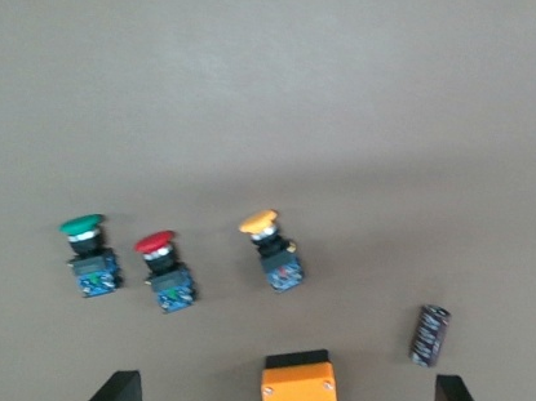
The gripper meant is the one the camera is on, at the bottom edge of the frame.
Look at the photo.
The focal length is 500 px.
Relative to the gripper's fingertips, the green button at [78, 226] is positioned 22.8 cm left, 0.2 cm up and 32.5 cm forward.
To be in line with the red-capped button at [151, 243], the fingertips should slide 15.9 cm left.
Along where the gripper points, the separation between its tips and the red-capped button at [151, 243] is 33.4 cm.
